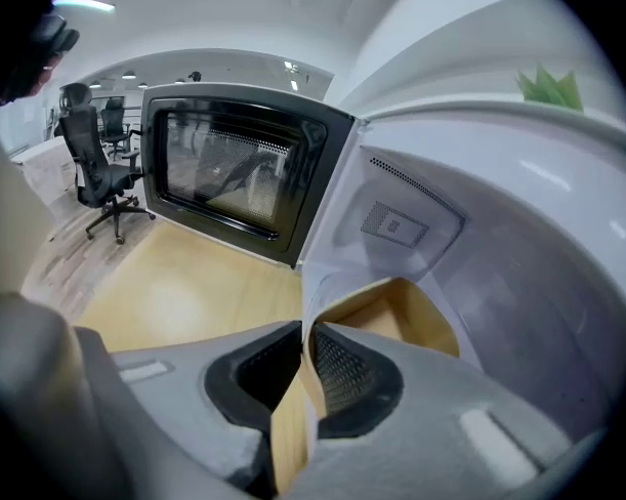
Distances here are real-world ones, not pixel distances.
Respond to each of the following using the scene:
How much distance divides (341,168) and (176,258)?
0.297 meters

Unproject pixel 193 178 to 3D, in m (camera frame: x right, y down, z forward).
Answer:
(-0.198, -0.117, 0.205)

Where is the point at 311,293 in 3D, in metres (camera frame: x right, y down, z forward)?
(-0.001, 0.062, 0.218)

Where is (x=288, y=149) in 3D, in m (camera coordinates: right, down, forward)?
(-0.031, -0.127, 0.173)

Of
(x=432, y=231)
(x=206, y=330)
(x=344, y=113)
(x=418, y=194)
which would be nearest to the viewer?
(x=344, y=113)

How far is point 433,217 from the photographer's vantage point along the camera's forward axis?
0.236 meters

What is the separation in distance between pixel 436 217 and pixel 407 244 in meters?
0.074

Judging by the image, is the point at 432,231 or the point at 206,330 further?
the point at 432,231

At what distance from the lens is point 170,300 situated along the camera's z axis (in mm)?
176

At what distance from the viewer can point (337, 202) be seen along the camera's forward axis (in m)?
0.195

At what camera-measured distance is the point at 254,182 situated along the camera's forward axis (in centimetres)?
20.7

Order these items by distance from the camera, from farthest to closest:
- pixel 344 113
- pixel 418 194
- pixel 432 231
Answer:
1. pixel 432 231
2. pixel 418 194
3. pixel 344 113

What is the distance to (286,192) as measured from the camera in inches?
8.14

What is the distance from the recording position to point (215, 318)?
0.601ft

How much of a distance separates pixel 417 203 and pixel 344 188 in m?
0.131

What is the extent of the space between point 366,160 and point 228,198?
0.680 ft

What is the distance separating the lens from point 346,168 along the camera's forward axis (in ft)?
0.548

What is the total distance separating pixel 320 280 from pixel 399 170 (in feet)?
0.623

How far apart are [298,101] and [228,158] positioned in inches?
4.81

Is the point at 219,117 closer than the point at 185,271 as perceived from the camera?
Yes

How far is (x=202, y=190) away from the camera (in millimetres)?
217

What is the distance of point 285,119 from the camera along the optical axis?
14.7cm
